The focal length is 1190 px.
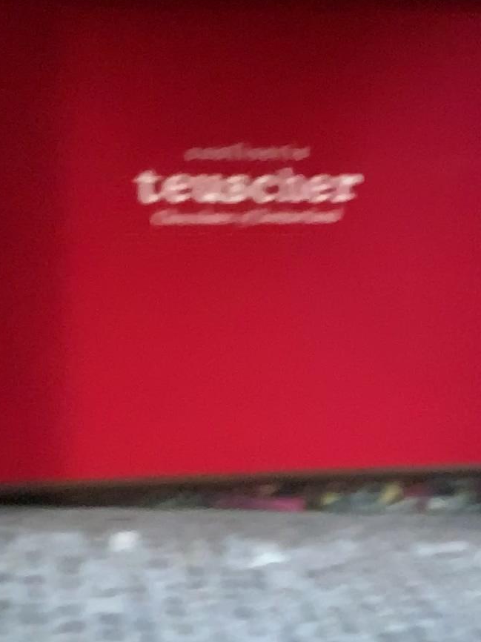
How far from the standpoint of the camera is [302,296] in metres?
4.58

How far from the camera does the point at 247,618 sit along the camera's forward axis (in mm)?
3605

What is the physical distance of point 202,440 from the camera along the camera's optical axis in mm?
4563

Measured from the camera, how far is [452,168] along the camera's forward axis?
4647 mm

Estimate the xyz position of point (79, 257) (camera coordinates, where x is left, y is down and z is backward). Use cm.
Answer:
(59, -23, -437)

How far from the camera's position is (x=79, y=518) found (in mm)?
4360

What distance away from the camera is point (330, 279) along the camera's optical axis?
181 inches

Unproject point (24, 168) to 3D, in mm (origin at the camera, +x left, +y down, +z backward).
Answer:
(781, -551, -4295)

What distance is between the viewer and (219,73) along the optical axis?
4408 mm

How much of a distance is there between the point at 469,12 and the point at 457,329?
1208 mm

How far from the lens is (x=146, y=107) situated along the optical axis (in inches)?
172

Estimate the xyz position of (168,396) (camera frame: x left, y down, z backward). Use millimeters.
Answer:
(271, 285, -4508)

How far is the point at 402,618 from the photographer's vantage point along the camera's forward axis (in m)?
3.72
